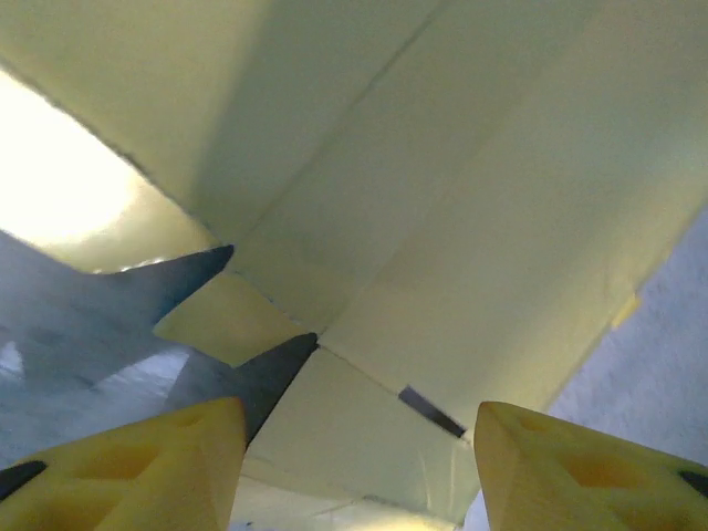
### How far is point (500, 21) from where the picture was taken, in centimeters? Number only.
10.4

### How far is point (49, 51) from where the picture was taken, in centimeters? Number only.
6.5

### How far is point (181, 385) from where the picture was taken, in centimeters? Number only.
10.8

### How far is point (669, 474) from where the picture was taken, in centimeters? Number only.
6.2

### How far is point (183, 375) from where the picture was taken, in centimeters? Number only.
10.8

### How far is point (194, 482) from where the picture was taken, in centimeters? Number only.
6.7

